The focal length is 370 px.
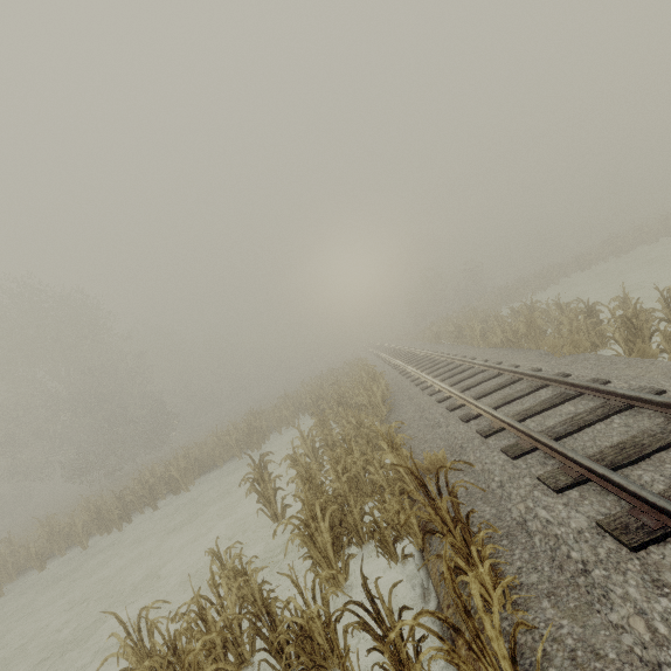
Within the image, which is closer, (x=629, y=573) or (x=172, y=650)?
(x=629, y=573)

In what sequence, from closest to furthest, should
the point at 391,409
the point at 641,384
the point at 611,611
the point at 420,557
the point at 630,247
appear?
1. the point at 611,611
2. the point at 420,557
3. the point at 641,384
4. the point at 391,409
5. the point at 630,247

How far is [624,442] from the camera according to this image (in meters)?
4.71

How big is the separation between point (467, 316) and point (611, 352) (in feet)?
49.5

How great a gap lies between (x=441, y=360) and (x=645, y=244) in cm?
2735

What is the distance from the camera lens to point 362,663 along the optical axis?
4.59 metres

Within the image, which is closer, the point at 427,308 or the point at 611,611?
the point at 611,611

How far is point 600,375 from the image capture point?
728cm

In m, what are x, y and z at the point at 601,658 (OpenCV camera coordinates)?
(1.96, 2.39, 2.64)

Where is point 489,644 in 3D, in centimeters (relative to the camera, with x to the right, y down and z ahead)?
(139, 281, 326)

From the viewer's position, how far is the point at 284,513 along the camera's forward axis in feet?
30.7

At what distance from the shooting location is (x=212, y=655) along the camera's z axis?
4.59 m

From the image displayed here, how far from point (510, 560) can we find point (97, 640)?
9379mm

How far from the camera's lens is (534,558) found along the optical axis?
382cm

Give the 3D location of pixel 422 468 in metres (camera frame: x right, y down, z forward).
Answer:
(1.63, 2.49, 6.86)

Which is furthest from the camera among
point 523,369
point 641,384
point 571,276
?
point 571,276

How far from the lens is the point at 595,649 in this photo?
271 cm

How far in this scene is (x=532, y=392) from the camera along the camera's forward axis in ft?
26.3

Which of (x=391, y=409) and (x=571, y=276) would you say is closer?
(x=391, y=409)
